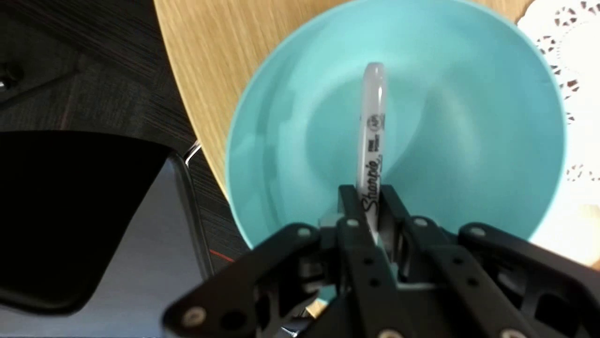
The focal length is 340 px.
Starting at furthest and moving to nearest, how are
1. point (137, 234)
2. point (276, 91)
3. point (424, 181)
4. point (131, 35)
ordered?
1. point (131, 35)
2. point (137, 234)
3. point (424, 181)
4. point (276, 91)

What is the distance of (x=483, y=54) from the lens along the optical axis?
0.576 feet

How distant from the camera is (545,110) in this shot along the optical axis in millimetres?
173

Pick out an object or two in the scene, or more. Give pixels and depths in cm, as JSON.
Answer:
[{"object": "Sharpie marker", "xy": [373, 126], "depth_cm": 15.1}]

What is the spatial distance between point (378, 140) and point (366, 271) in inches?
2.82

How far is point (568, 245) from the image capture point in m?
0.267

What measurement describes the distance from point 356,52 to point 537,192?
0.124m

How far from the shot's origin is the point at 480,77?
0.191 metres

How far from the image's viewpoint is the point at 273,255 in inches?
4.21

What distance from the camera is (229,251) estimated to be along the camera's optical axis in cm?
113.2

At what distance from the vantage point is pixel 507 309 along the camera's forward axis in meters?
0.077

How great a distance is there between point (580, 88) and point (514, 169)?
3.22 inches

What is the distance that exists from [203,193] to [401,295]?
1026mm

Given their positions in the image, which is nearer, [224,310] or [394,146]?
[224,310]

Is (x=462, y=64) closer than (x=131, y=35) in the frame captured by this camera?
Yes

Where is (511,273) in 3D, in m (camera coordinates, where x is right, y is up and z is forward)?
(0.065, -0.032, 0.108)

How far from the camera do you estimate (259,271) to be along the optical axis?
9.9 centimetres

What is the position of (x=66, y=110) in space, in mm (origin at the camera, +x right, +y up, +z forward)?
(-668, 169, 972)
